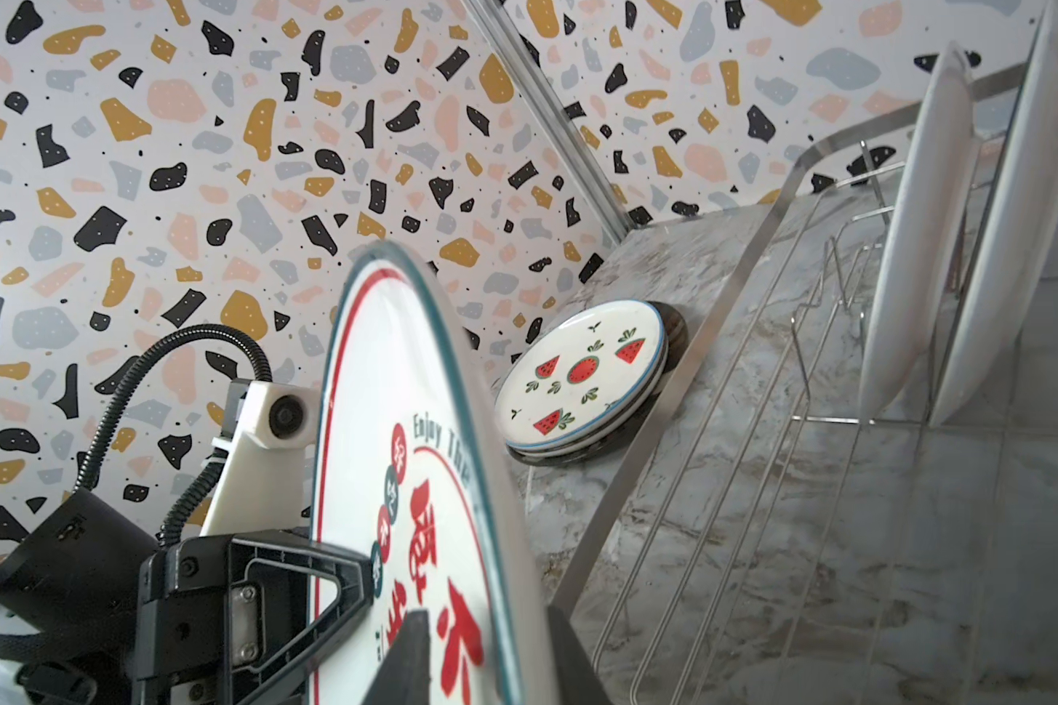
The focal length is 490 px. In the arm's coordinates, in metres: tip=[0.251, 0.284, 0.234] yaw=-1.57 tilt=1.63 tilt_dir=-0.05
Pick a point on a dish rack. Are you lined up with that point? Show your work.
Dish rack: at (899, 607)
Where the gripper would land if lowered straight down: below the image
Error right in the image: about 0.096 m
Error up in the image: about 0.106 m
Image right, in the arm's axes = (cos(yaw), sin(yaw)) = (cos(-1.57), sin(-1.57)) = (0.001, -1.000)
Image up, in the arm's axes = (-sin(yaw), cos(yaw)) = (1.000, 0.001)
Move = error right * image right + error up * image up = 0.096 * (0.001, -1.000) + 0.106 * (1.000, 0.001) = (0.106, -0.096) m
Target = tip + move = (0.251, 0.284) + (0.106, -0.096) = (0.357, 0.188) m
Length of the move = sqrt(0.106^2 + (-0.096)^2) = 0.143 m
Lined up (within 0.02 m)? 0.143 >= 0.02, so no
